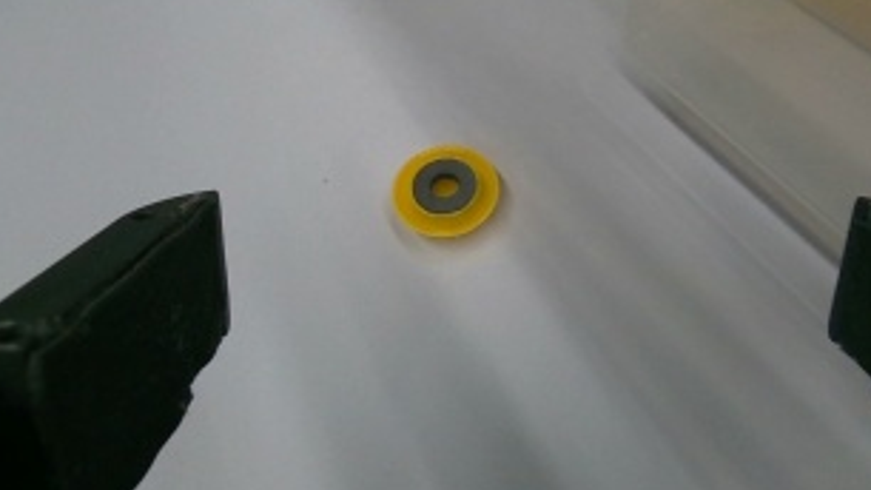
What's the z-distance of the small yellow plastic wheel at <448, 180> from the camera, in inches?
6.8 in

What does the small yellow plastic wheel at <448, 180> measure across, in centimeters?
2.9 cm

